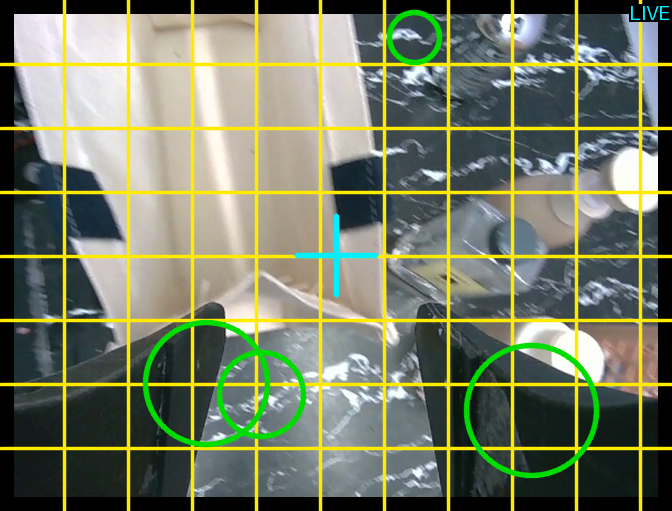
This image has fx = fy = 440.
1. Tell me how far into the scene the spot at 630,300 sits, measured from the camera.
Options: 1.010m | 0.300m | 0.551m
0.551m
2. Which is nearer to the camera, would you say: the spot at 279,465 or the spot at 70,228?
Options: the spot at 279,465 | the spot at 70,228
the spot at 70,228
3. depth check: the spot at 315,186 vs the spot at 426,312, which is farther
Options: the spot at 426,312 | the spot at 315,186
the spot at 315,186
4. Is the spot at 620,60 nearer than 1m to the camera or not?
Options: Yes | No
Yes
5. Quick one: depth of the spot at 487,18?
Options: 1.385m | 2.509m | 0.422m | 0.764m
0.422m
